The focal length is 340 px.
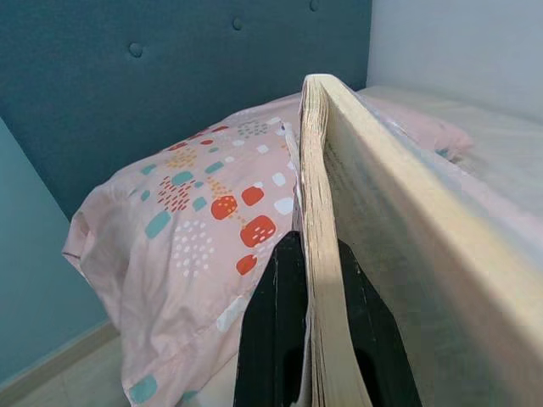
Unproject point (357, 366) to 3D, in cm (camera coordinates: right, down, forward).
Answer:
(1.6, 3.2, 6.6)

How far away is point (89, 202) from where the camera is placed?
0.545m

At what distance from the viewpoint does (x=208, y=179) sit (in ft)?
1.524

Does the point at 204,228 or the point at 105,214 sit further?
the point at 105,214

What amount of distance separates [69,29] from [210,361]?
50.3 centimetres

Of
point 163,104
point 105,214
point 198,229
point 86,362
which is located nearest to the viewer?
point 198,229

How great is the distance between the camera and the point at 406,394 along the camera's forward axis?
0.060 m

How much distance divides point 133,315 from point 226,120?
0.353 meters

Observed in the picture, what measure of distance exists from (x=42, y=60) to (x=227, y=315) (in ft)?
1.472

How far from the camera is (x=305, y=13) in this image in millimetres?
770

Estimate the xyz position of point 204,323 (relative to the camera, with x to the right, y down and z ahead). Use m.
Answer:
(-0.077, 0.142, 0.395)

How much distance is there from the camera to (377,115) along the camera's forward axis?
0.397 feet

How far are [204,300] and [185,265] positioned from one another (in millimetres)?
46

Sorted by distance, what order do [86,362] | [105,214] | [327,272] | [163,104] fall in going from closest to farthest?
[327,272] < [105,214] < [163,104] < [86,362]

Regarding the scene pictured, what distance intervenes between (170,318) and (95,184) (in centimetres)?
36.3

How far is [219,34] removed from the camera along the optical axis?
0.660 meters

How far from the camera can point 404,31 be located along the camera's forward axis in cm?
86.4

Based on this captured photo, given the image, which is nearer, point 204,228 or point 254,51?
point 204,228

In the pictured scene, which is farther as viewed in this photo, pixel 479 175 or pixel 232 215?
pixel 479 175

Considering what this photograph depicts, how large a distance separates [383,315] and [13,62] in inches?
23.59

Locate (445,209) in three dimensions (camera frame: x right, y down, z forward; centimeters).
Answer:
(4.5, 0.3, 8.9)

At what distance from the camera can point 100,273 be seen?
0.551 m

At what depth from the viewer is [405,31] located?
2.830 feet
